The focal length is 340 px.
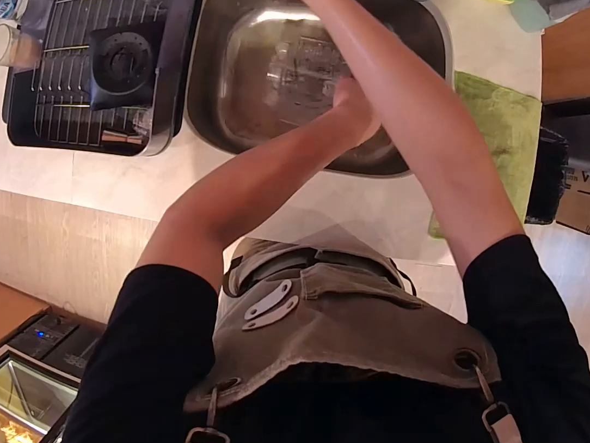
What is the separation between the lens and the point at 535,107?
50.1cm

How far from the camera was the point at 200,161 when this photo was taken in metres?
0.541

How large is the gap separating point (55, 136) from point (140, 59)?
24.4 centimetres

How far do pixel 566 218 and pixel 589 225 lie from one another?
0.532ft

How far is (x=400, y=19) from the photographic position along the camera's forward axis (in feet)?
2.011

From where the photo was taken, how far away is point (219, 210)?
310mm

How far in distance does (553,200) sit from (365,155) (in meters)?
0.921

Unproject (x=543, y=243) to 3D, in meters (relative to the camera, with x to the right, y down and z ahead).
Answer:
(1.384, 0.143, 1.483)

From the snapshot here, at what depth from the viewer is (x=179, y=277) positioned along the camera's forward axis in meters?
0.273

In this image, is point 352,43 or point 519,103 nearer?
point 352,43

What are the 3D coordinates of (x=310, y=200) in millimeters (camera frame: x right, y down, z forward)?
(25, -35, 551)

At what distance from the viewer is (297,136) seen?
1.239 feet

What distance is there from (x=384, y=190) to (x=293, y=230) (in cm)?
16.9

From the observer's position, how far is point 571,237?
1.508 meters

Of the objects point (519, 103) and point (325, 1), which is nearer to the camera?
point (325, 1)

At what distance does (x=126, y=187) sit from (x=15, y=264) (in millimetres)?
1834

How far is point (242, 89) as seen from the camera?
737mm

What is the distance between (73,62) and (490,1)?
30.74 inches

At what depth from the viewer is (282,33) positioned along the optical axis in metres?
0.699

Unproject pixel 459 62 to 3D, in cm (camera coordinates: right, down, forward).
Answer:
(29.8, -27.8, 49.7)
